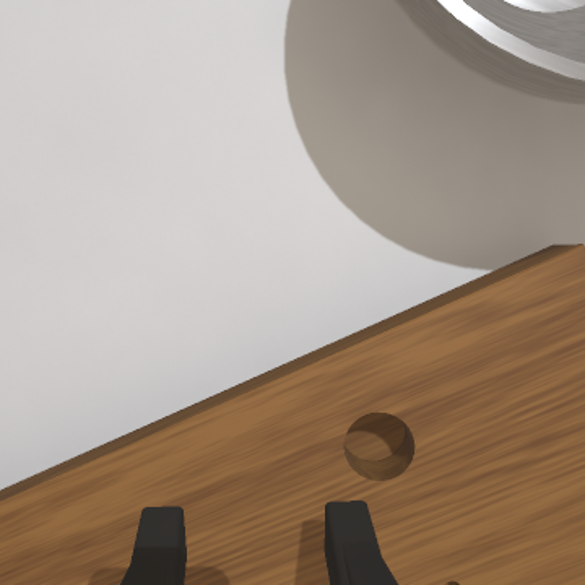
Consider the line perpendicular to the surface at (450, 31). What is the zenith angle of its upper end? 88°
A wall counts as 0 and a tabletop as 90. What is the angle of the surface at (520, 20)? 54°
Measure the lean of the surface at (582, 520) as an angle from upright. 90°
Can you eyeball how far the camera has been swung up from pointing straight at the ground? 4°
